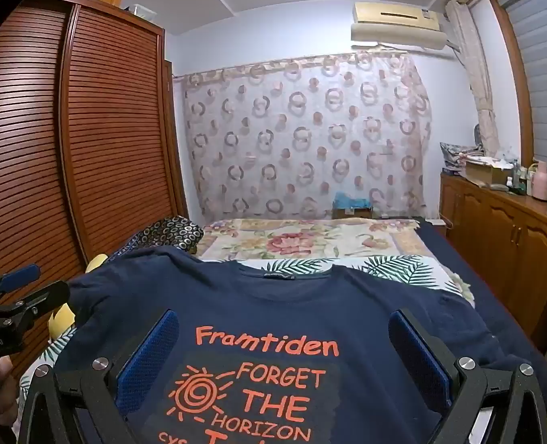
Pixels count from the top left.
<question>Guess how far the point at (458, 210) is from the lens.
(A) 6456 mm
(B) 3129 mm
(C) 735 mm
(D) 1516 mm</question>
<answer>D</answer>
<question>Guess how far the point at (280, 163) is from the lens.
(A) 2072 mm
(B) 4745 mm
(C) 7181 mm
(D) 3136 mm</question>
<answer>A</answer>
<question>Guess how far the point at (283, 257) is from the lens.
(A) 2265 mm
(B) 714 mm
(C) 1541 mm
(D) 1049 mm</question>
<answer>D</answer>
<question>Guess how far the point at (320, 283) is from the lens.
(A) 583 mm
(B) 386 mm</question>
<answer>B</answer>
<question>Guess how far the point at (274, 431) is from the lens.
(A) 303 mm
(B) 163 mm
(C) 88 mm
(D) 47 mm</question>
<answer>B</answer>
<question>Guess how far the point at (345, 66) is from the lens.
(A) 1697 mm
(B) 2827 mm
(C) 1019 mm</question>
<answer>A</answer>
